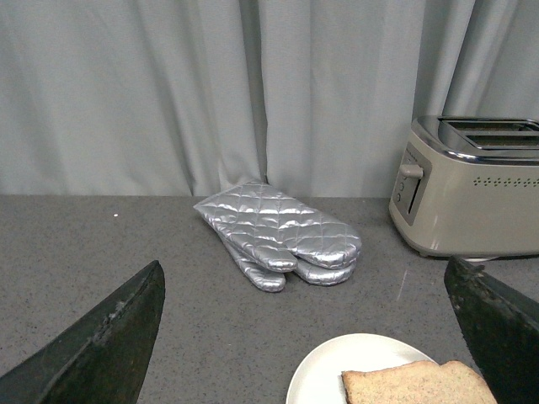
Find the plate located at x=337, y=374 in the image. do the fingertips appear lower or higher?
higher
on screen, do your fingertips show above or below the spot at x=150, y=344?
above
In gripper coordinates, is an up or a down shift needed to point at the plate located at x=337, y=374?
down
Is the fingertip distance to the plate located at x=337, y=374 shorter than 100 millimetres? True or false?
false
